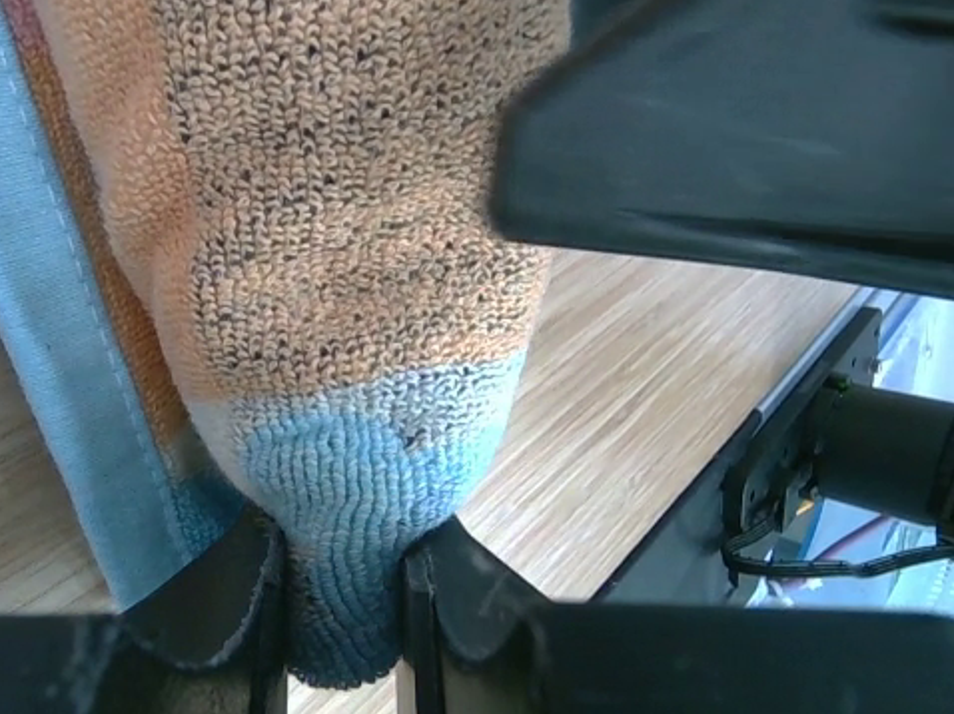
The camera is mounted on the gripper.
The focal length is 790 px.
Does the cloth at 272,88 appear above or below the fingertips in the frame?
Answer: above
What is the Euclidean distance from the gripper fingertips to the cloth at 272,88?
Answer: 7.9 cm
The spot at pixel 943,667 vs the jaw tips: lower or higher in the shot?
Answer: lower
